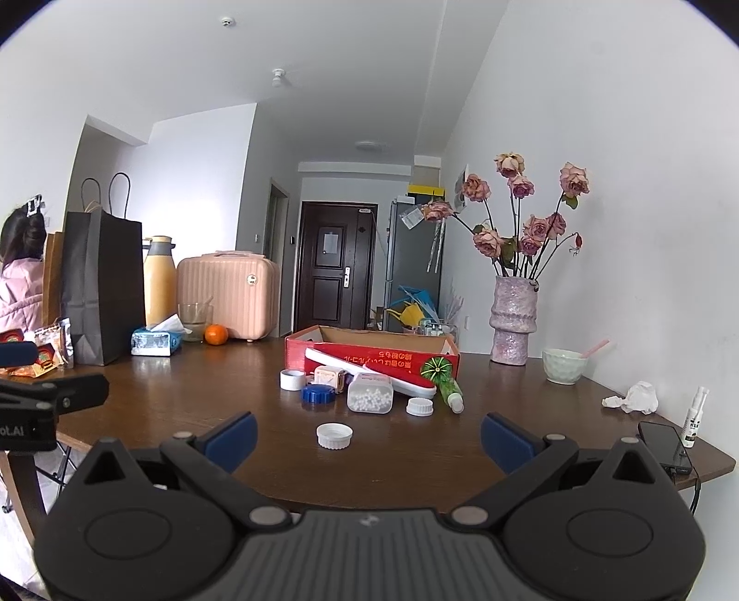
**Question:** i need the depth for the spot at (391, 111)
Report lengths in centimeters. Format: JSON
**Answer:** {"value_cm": 287.9}

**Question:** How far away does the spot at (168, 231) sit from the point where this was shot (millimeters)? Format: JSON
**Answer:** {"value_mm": 2910}

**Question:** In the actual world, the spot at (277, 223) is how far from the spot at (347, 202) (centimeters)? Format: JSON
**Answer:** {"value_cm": 120.8}

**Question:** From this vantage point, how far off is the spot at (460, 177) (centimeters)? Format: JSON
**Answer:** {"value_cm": 261.0}

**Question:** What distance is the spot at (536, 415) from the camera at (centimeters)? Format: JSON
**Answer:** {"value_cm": 50.4}

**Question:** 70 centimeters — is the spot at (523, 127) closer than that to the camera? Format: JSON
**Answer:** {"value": false}

